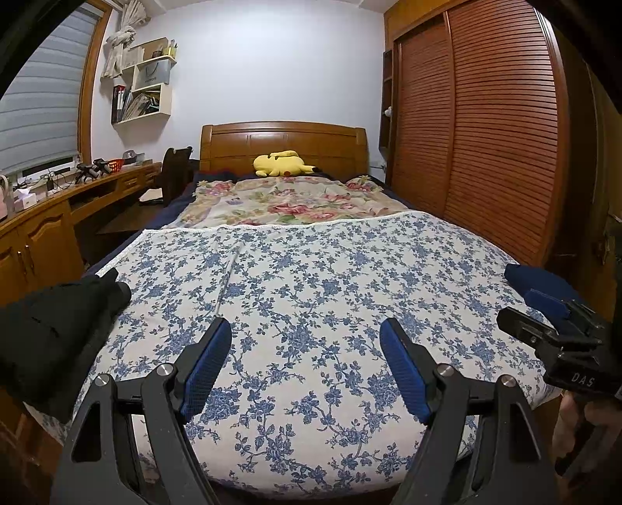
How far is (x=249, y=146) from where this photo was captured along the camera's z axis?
5.624 feet

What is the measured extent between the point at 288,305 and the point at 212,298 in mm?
161

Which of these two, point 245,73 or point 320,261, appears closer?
point 320,261

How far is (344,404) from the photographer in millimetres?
268

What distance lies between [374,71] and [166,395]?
8.056 ft

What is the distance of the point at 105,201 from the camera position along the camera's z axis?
1.028m

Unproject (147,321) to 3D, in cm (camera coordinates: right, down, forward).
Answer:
(-30.7, 11.9, 38.5)

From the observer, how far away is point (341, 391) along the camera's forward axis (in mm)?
290

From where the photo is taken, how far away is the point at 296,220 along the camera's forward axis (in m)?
0.974

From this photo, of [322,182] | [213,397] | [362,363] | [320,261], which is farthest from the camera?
[322,182]

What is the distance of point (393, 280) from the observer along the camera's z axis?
1.898 feet

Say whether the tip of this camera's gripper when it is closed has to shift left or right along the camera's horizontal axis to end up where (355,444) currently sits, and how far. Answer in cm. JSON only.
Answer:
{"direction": "right", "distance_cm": 5.9}

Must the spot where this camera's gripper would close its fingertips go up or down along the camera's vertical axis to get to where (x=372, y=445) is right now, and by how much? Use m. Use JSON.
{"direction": "down", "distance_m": 0.181}

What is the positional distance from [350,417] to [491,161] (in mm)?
1103

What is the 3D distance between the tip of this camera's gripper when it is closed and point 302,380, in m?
0.222

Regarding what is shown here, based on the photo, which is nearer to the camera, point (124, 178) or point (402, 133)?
point (124, 178)

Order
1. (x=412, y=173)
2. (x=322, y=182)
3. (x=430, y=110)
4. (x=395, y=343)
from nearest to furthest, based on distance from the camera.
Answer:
(x=395, y=343) < (x=430, y=110) < (x=412, y=173) < (x=322, y=182)

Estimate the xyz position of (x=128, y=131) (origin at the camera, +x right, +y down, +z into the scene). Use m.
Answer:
(-1.586, -1.165, 1.480)

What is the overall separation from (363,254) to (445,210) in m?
0.753

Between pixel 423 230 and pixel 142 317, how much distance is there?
925 millimetres

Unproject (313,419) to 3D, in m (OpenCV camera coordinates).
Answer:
(0.010, 0.195, 0.249)

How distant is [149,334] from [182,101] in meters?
2.031

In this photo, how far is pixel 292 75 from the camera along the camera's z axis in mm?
1582

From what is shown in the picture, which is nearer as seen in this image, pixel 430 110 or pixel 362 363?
pixel 362 363

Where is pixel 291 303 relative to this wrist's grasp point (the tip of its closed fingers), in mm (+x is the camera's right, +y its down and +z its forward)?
(-27, 53, 352)

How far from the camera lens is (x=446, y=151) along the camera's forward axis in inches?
41.01

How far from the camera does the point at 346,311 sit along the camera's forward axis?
1.529 feet
